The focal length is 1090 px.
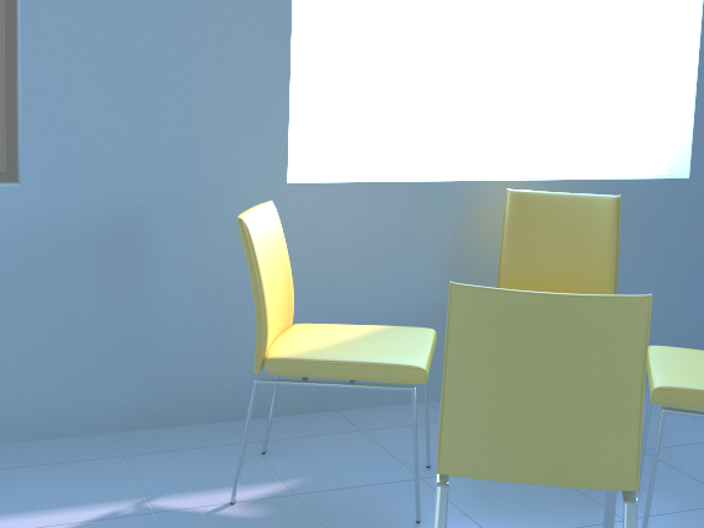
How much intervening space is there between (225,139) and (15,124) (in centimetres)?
58

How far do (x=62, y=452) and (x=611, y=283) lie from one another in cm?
165

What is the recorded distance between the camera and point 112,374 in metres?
3.10

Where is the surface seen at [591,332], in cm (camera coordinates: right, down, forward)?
(41, 12, 188)

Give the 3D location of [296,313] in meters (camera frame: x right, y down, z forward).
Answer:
(-0.17, 0.15, 3.29)

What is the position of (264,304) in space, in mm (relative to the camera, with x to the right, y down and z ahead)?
(-208, 95, 2586)

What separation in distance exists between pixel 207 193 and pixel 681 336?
182 centimetres

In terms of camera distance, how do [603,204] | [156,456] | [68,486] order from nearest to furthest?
[68,486]
[156,456]
[603,204]

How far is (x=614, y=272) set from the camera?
3.28 metres

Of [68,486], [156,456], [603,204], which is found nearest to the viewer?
[68,486]

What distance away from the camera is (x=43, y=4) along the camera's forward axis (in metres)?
2.84

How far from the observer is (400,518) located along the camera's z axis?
263 cm

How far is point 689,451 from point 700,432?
187mm

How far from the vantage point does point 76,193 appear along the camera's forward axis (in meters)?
2.96

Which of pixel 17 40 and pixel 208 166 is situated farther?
pixel 208 166

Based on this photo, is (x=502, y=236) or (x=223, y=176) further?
(x=502, y=236)

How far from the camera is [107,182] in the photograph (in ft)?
9.81

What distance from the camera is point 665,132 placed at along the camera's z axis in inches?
153

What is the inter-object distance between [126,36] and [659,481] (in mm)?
1860

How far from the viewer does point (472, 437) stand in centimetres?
199

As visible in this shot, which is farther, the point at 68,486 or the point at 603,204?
the point at 603,204

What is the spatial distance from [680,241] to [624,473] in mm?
2012

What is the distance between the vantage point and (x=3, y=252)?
2.92 m
